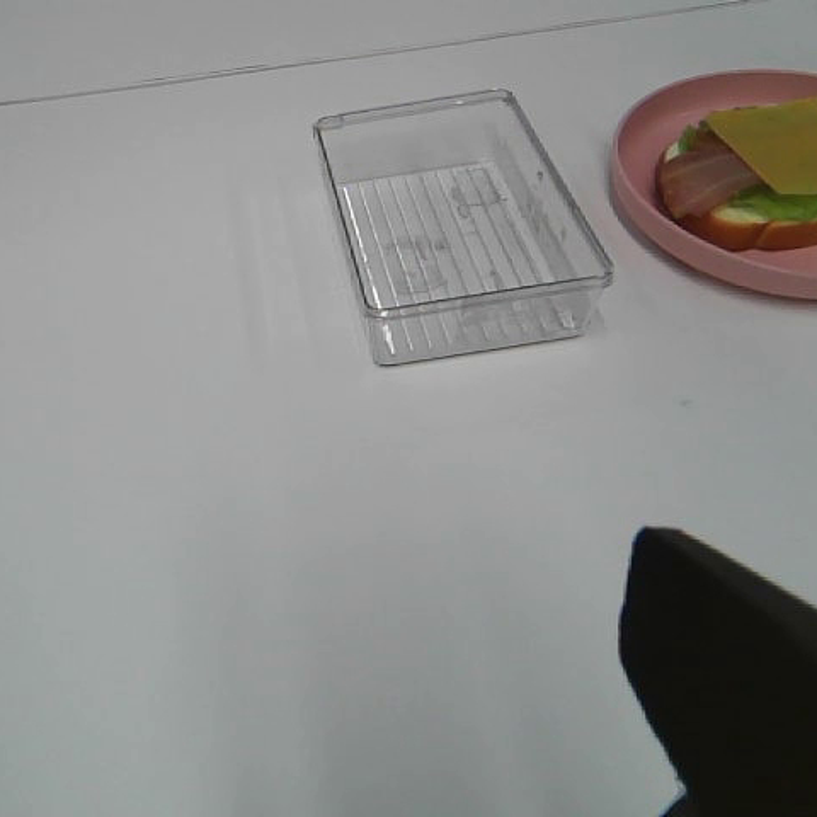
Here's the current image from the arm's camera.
1. How far forward of the tool tip is the plate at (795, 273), along the tool axis?
The plate lies ahead of the gripper tips, along the gripper axis, by 34.7 cm.
2. So is the plate left of the fingers, or right of them?
For alignment with the plate, the direction of travel is right.
